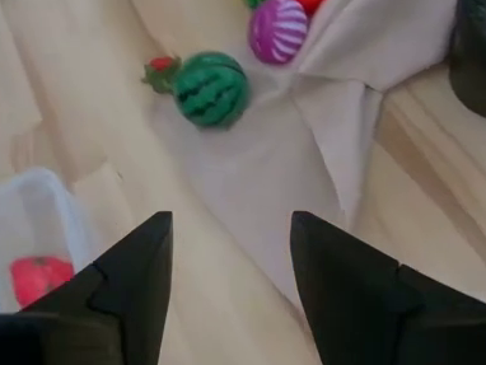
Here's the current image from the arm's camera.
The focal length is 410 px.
Suppose a camera move to centre the small strawberry at 164,65 is too small. Which side of centre will the small strawberry at 164,65 still be on, left or right?
Left
To get the small strawberry at 164,65 more centred, should the arm rotate the camera a bit right?
No
